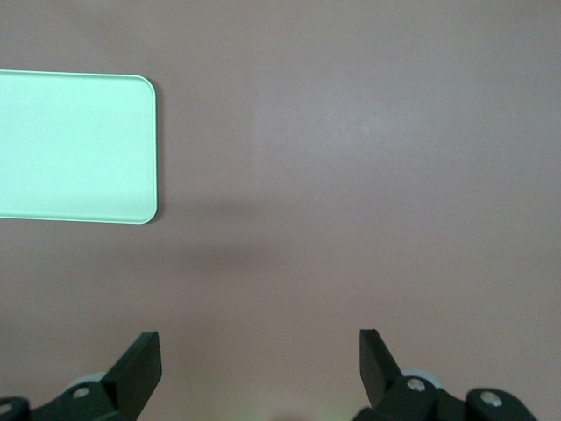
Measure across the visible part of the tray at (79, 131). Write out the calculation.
Real span: about 26.5 cm
Opposite edges: (78, 74), (78, 220)
Span in the image = 220 - 74 = 146 px
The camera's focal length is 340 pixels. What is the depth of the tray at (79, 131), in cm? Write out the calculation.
Depth = focal length * real span / span in the image = 340 * 26.5 / 146 = 61.7 cm
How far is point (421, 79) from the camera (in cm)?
58.8
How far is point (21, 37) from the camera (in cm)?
59.2
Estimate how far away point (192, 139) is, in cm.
61.3
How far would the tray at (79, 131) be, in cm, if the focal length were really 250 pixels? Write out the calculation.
Depth = focal length * real span / span in the image = 250 * 26.5 / 146 = 45.4 cm
